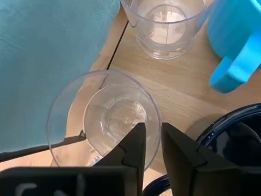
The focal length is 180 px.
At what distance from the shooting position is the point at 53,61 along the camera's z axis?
0.099 metres

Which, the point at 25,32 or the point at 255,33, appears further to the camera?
the point at 255,33

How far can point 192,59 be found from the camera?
18.8cm

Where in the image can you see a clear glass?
(103, 121)

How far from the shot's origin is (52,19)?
8.6 cm

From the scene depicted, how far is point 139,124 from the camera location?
0.329 ft

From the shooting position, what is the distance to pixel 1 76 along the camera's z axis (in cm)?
7.6

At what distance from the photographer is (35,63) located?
8.9 cm

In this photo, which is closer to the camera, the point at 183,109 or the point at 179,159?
the point at 179,159

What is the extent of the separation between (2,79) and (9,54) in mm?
11

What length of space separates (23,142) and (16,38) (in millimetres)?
62

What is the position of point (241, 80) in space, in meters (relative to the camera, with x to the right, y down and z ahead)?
(0.068, -0.011, 0.104)

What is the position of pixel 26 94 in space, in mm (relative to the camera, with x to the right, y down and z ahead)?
(-53, -2, 93)

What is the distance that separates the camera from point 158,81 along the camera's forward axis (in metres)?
0.193

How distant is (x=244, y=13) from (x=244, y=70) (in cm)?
3.4

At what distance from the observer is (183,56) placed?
7.50 inches

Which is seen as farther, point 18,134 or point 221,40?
point 221,40

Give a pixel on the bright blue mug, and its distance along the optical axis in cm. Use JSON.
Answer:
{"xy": [260, 27], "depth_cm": 9.8}

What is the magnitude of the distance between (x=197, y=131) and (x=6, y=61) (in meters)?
0.168
